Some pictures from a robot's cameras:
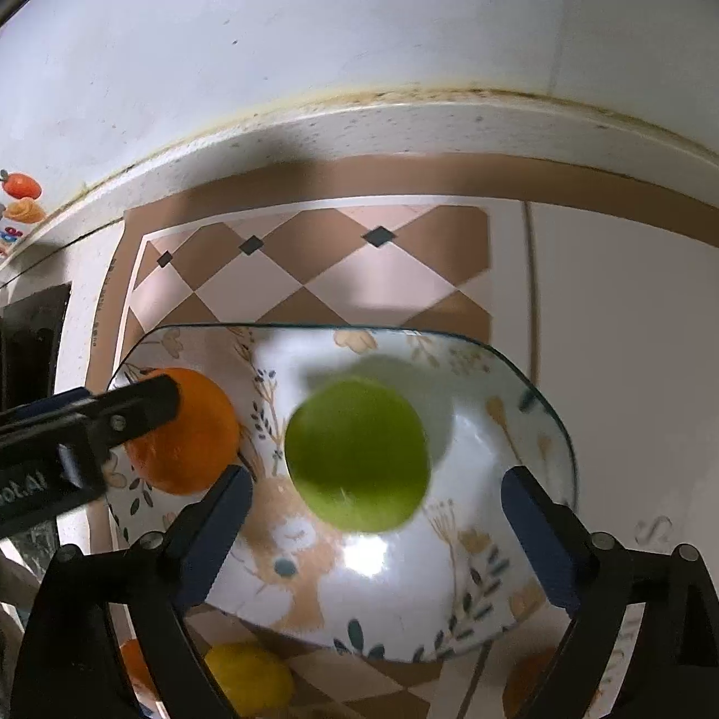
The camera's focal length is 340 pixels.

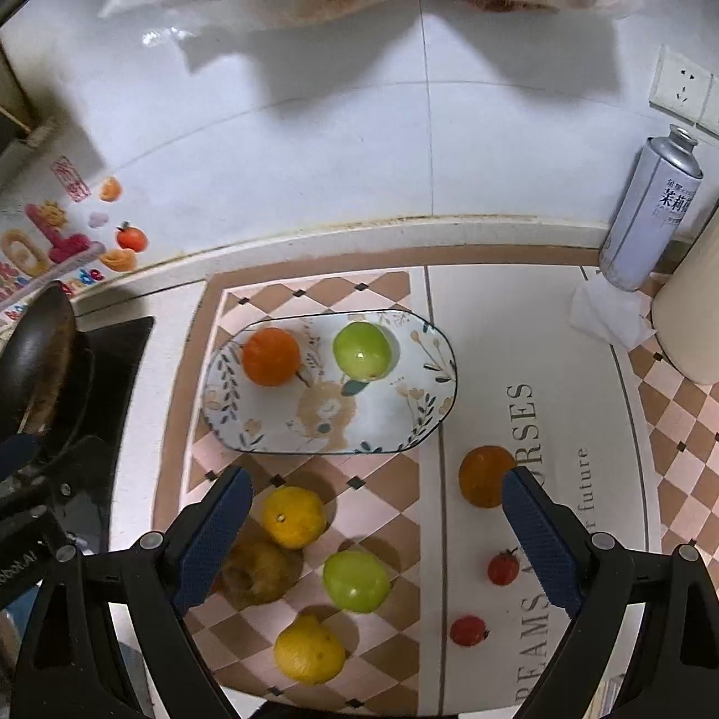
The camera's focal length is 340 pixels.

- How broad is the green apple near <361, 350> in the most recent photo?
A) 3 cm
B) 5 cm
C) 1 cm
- B
